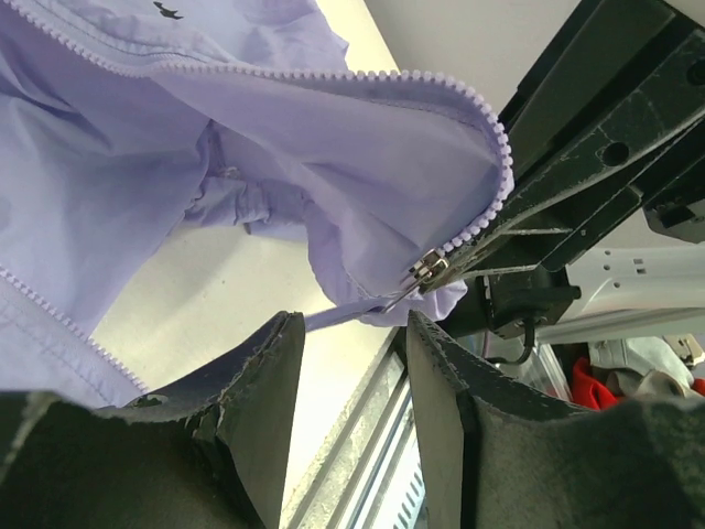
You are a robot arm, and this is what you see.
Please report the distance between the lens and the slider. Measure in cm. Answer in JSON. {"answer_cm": 15.1}
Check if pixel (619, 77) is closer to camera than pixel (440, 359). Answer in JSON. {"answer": false}
